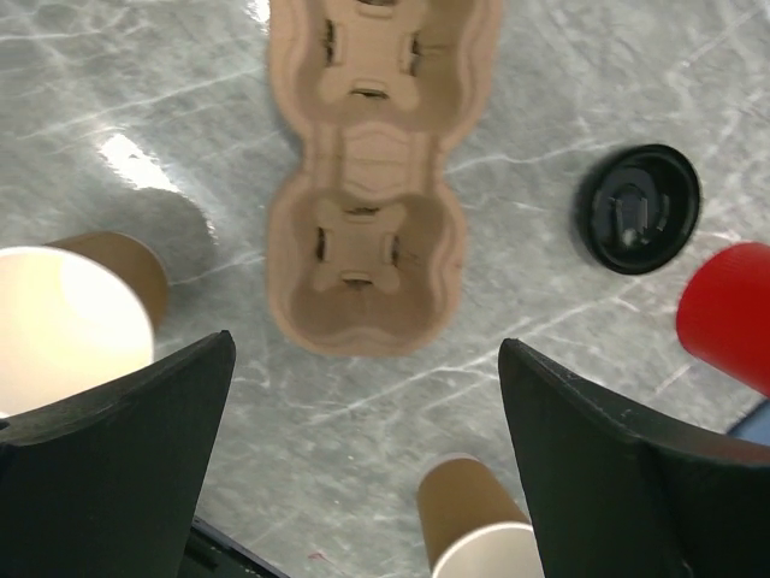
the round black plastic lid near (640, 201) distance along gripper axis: 186 millimeters
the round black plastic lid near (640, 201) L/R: Right
